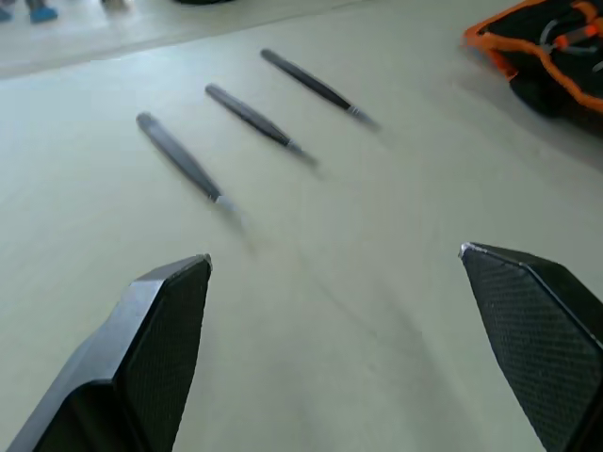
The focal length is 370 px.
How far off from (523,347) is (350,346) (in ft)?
0.190

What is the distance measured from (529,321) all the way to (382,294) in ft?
0.212

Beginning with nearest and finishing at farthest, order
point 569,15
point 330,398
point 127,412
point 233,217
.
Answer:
point 127,412
point 330,398
point 233,217
point 569,15

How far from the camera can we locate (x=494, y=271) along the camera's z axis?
0.086 meters

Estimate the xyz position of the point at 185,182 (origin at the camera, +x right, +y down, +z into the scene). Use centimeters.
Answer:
(-5.5, -1.9, 17.2)

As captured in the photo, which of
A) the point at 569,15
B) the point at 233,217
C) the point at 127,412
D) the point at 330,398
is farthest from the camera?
the point at 569,15

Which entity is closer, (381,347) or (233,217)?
(381,347)

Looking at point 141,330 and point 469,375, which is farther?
point 469,375

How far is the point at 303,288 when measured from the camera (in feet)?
0.447

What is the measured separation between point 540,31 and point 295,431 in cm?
26.3

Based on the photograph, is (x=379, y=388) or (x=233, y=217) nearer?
(x=379, y=388)

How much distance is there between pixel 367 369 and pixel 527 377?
0.052m

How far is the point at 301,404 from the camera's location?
109 mm

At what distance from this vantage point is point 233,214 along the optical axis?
15.9 cm

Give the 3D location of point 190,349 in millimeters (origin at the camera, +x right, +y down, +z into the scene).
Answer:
(-27, 30, 87)

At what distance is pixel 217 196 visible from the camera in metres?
0.166

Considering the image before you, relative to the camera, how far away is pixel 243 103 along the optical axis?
0.700 ft

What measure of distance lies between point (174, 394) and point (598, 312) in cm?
8.0

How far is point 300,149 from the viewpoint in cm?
18.9

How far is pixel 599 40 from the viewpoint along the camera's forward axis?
20.9 cm

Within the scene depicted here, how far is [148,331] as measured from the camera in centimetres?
6.3

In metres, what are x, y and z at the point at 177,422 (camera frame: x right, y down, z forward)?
(-0.026, 0.042, 0.076)

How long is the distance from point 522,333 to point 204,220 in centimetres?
12.1
